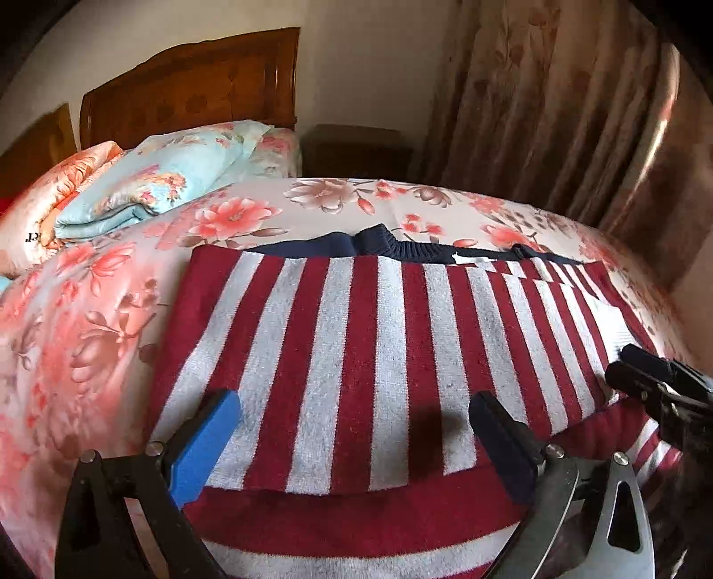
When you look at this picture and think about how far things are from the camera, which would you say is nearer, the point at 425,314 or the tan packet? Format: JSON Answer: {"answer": null}
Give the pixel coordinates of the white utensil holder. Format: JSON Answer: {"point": null}
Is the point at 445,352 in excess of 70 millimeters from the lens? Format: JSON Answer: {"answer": true}
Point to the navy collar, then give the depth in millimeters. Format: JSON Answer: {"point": [383, 243], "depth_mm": 203}
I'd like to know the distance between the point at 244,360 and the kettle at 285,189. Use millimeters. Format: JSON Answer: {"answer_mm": null}
